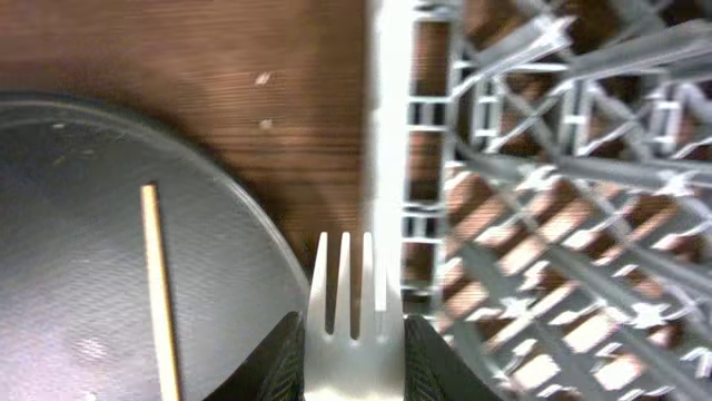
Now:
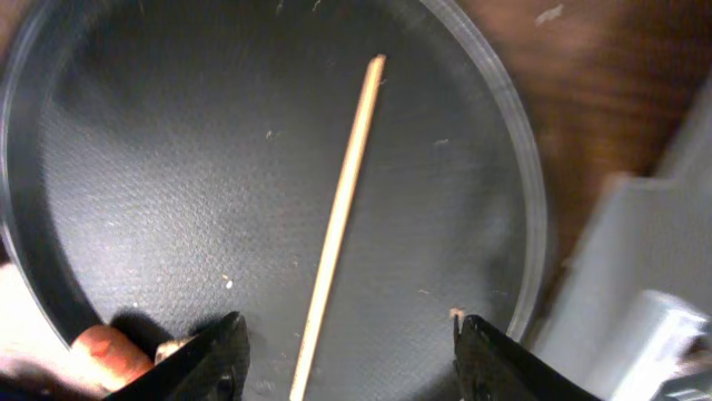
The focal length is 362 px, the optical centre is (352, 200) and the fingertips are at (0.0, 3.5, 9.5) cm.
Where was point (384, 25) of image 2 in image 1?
[146, 158]
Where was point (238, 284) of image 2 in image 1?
[103, 394]
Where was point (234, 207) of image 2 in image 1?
[75, 327]
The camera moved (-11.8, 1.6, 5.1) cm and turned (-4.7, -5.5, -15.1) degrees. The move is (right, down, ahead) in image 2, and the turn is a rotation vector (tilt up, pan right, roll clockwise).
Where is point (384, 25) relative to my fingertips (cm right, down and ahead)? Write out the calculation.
Same point in image 1: (146, 158)
Lens distortion: small
Without the rotation = (146, 158) rotated by (4.7, 5.5, 15.1) degrees = (207, 84)
Shift in x = 207 − 384 = -177 px
Pixels from centre = 207 − 352 = -145 px
Depth = (focal length × move right − pixels from centre × move ahead) ÷ shift = (362 × (-11.8) − (-145) × 5.1) ÷ (-177) = (-4271.6 − (-739.5)) ÷ (-177) = -3532.1 ÷ (-177) = 20.0 cm
Right of the camera = (x − centre x) × depth ÷ focal length = (384 − 352) × 20.0 ÷ 362 = 1.8 cm
Down from the camera = (y − centre y) × depth ÷ focal length = (25 − 200) × 20.0 ÷ 362 = -9.7 cm
Offset = (right, down, depth) − fingertips = (1.8, -9.7, 20.0) − (0.0, 3.5, 9.5) = (1.8, -13.2, 10.5) cm
Between the fingers? no
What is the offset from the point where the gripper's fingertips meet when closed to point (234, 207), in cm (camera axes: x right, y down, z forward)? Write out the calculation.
Same point in image 1: (75, 327)
Lens distortion: small
Without the rotation = (75, 327) rotated by (4.7, 5.5, 15.1) degrees = (113, 222)
Shift in x = 113 − 234 = -121 px
Pixels from centre = 113 − 352 = -239 px
Depth = (focal length × move right − pixels from centre × move ahead) ÷ shift = (362 × (-11.8) − (-239) × 5.1) ÷ (-121) = (-4271.6 − (-1218.9)) ÷ (-121) = -3052.7 ÷ (-121) = 25.2 cm
Right of the camera = (x − centre x) × depth ÷ focal length = (234 − 352) × 25.2 ÷ 362 = -8.2 cm
Down from the camera = (y − centre y) × depth ÷ focal length = (207 − 200) × 25.2 ÷ 362 = 0.5 cm
Offset = (right, down, depth) − fingertips = (-8.2, 0.5, 25.2) − (0.0, 3.5, 9.5) = (-8.2, -3.0, 15.7) cm
Between the fingers? no
